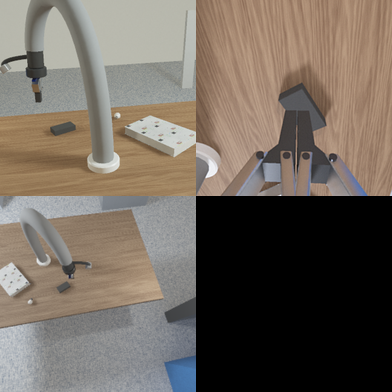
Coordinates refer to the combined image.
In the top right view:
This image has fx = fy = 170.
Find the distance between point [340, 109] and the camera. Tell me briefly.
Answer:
The camera depth at point [340, 109] is 27.9 cm.
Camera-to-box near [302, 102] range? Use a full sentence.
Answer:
The camera's distance to the box near [302, 102] comes out to 24.9 cm.
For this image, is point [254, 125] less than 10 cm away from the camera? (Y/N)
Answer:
N
